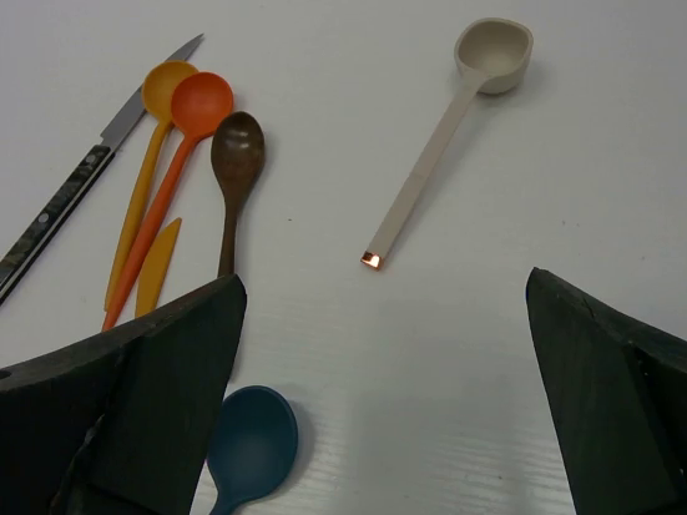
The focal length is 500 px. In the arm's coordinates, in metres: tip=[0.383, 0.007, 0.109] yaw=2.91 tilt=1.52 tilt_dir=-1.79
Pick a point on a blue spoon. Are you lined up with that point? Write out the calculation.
Blue spoon: at (253, 448)
Where the gripper would land if lowered vertically: (410, 384)
Error right in the picture ≈ -0.067 m
Error up in the picture ≈ -0.026 m
Picture right, in the arm's axes = (cos(yaw), sin(yaw)) = (cos(2.91), sin(2.91)) = (-0.973, 0.230)
Picture up, in the arm's axes = (-sin(yaw), cos(yaw)) = (-0.230, -0.973)
Move = error right · picture right + error up · picture up = -0.067 · (-0.973, 0.230) + (-0.026) · (-0.230, -0.973) = (0.071, 0.010) m
Target = tip + move = (0.383, 0.007) + (0.071, 0.010) = (0.454, 0.017) m
Length of the move = √(0.071² + 0.010²) = 0.072 m
Lined up (within 0.02 m)? 0.072 ≥ 0.02, so no
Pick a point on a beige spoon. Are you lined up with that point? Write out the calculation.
Beige spoon: at (449, 129)
Where the gripper would land if lowered vertically: (410, 384)
Error right in the picture ≈ 0.026 m
Error up in the picture ≈ 0.143 m
Picture right, in the arm's axes = (cos(yaw), sin(yaw)) = (cos(2.91), sin(2.91)) = (-0.973, 0.230)
Picture up, in the arm's axes = (-sin(yaw), cos(yaw)) = (-0.230, -0.973)
Move = error right · picture right + error up · picture up = 0.026 · (-0.973, 0.230) + 0.143 · (-0.230, -0.973) = (-0.058, -0.133) m
Target = tip + move = (0.383, 0.007) + (-0.058, -0.133) = (0.325, -0.126) m
Length of the move = √((-0.058)² + (-0.133)²) = 0.145 m
Lined up (within 0.02 m)? 0.145 ≥ 0.02, so no
